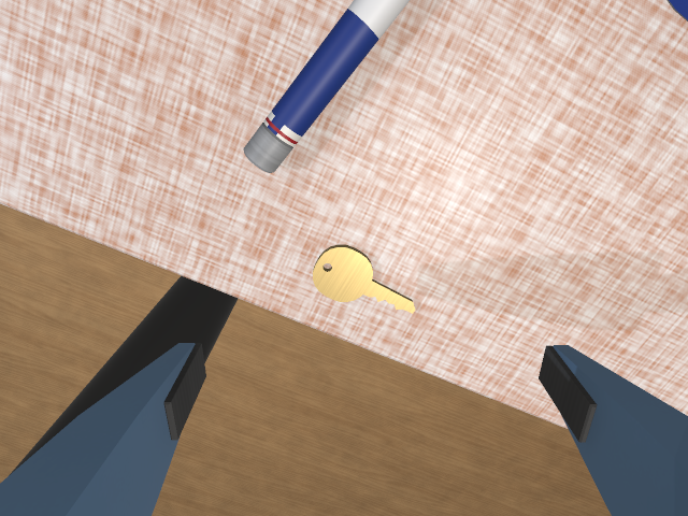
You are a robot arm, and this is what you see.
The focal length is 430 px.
Checking: how far is the marker at pixel <320, 80> from my camera right now (cm)? -> ~14.6 centimetres
Depth to the key at pixel <353, 278>, please. Report lengths in cm. -> ~18.7 centimetres
Is pixel <133, 273> located more distant from the camera compared to pixel <504, 435>? Yes or no? -> no
From the camera's point of view, which is nearer: pixel <366, 414> or pixel <131, 62>? -> pixel <131, 62>
between pixel <360, 444> and pixel <603, 65> which is further from camera -> pixel <360, 444>
